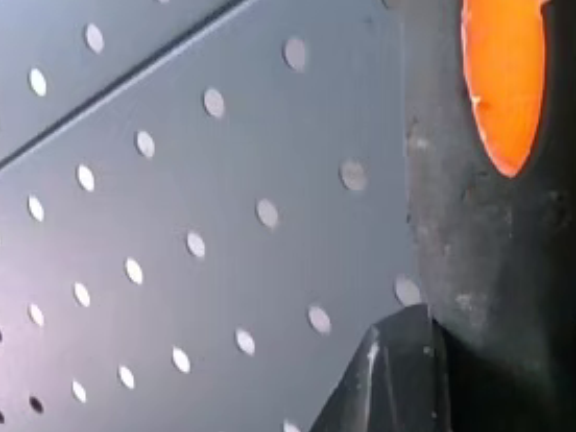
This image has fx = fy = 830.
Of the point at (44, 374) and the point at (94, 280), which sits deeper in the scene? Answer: The point at (44, 374).
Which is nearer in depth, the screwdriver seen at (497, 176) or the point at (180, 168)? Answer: The screwdriver seen at (497, 176).
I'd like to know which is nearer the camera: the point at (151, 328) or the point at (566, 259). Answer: The point at (566, 259).
